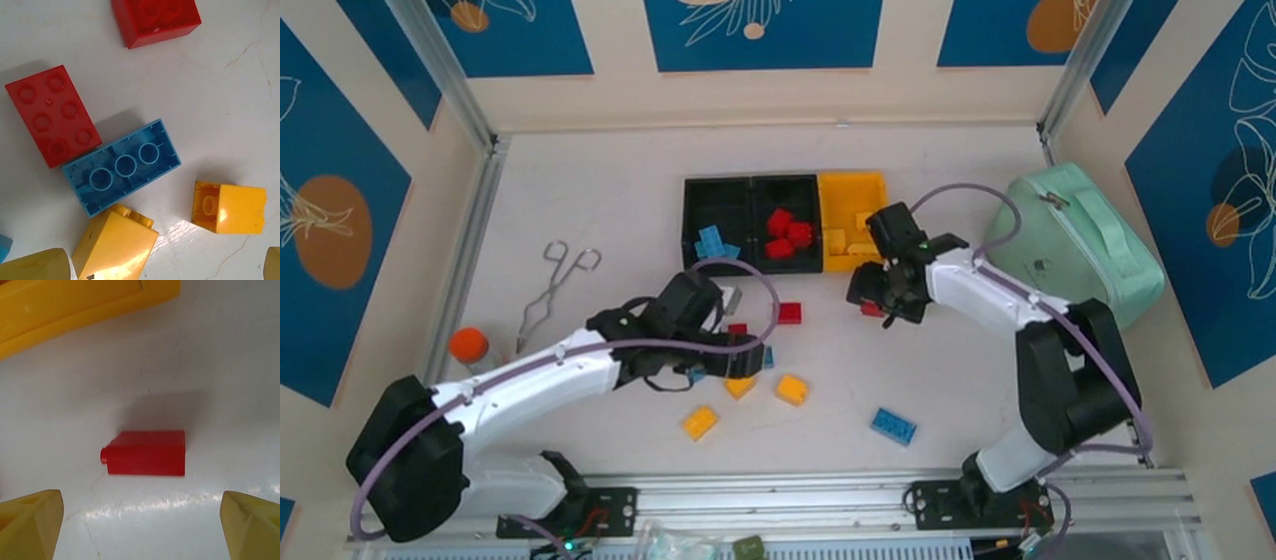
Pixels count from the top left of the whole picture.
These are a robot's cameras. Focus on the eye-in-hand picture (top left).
Projected onto the approach axis, the distance from the fingertips to the upturned blue brick located at (121, 166) comes to 7.4 cm.
Counting only the direction the gripper points, the yellow brick located at (114, 250) is ahead of the jaw tips by 4.2 cm.
Counting only the direction the gripper points, the red brick located at (53, 116) is ahead of the jaw tips by 7.1 cm.
The horizontal and vertical correction to target the red brick located at (53, 116) is 6.0 cm to the left and 3.0 cm up.
The left/right gap between the gripper fingers and the upturned blue brick located at (121, 166) measures 2.6 cm to the left.
